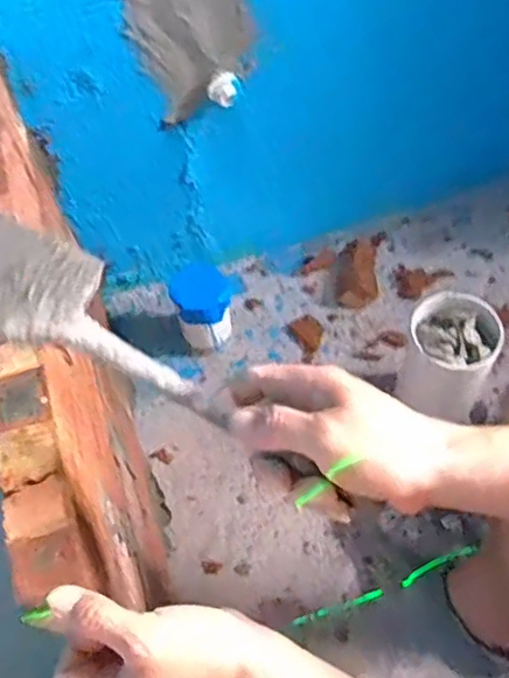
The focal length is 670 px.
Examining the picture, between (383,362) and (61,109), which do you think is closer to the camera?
(61,109)

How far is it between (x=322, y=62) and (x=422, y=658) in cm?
93.4

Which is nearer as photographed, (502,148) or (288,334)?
(288,334)

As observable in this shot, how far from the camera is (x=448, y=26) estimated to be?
1102 mm

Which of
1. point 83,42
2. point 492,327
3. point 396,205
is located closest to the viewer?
point 83,42

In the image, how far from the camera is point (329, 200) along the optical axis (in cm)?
127.6

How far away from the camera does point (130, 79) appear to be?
0.785m

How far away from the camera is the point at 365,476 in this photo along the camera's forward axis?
1.173 feet

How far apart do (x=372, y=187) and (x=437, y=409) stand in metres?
0.559

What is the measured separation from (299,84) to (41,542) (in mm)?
955

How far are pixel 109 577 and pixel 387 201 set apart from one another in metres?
0.949

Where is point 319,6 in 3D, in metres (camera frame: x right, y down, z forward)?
(0.105, -0.532, 1.109)

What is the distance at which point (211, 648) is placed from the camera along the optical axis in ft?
1.282

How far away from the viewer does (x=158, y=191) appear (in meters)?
0.938

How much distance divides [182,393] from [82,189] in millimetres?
574

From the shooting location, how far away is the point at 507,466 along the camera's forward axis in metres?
0.355

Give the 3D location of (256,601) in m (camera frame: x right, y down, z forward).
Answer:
(0.002, 0.334, 0.830)

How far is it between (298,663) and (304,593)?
1.515 feet

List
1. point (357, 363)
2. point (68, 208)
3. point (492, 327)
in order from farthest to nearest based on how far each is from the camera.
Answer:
point (357, 363) → point (68, 208) → point (492, 327)

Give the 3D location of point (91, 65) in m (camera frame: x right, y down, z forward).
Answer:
(-0.177, -0.297, 0.762)

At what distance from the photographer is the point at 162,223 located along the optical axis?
3.242ft

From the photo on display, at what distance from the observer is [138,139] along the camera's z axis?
860mm

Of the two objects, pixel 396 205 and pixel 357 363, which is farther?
pixel 396 205
